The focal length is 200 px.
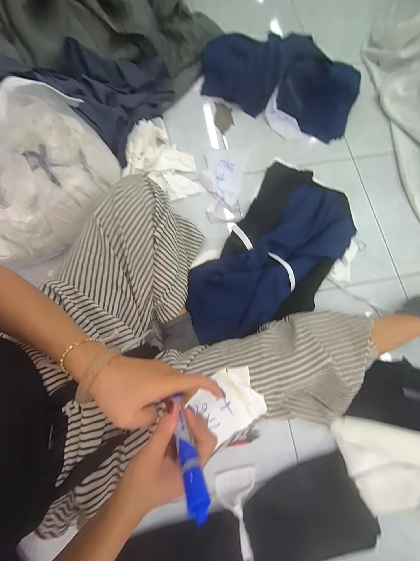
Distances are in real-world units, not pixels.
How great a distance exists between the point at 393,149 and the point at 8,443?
1.218 meters

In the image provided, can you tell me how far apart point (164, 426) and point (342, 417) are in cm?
45.3

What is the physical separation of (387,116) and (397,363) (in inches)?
30.86

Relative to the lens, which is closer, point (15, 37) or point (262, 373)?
point (262, 373)

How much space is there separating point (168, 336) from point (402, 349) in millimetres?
603

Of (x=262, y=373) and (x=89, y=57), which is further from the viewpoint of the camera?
(x=89, y=57)

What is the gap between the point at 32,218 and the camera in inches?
17.09

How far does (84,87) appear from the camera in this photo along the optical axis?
564mm

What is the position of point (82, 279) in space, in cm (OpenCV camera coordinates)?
(-25.3, -0.3, 40.5)

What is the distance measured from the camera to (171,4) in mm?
658

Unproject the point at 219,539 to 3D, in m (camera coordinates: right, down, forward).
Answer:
(0.019, 0.530, 0.420)

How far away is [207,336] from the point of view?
48.6 centimetres

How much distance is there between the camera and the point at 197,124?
0.676 m

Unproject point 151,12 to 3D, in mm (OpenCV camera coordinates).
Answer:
(-166, -756, 577)

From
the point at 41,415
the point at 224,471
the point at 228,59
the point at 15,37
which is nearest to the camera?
the point at 41,415

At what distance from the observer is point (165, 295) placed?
18.56 inches

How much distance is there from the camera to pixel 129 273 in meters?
0.434

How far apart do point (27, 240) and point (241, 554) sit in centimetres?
77.5

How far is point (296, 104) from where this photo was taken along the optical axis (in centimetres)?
62.9

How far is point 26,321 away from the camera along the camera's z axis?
25.4 centimetres

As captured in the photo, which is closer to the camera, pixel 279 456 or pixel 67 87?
pixel 279 456

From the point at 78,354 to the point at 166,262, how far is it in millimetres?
272

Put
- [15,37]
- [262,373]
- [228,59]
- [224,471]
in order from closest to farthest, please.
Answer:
[262,373] → [224,471] → [15,37] → [228,59]
